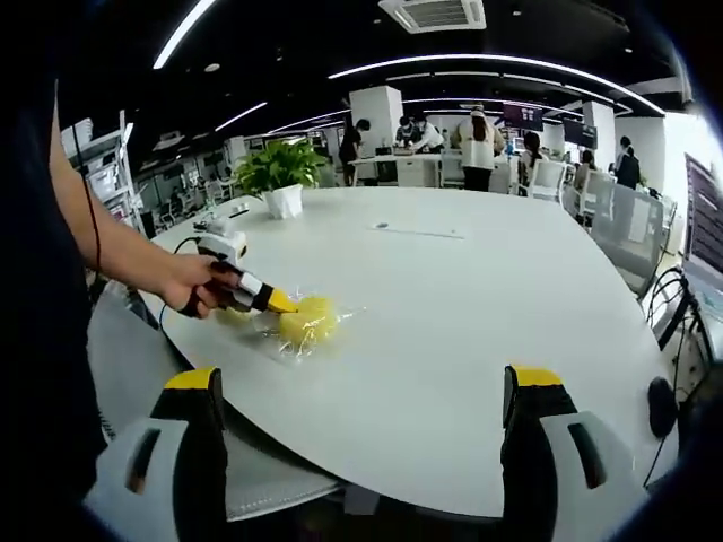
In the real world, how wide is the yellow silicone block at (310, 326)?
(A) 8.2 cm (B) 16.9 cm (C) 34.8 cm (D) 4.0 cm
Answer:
A
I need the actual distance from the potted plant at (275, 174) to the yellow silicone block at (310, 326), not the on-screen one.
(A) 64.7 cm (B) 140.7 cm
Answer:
A
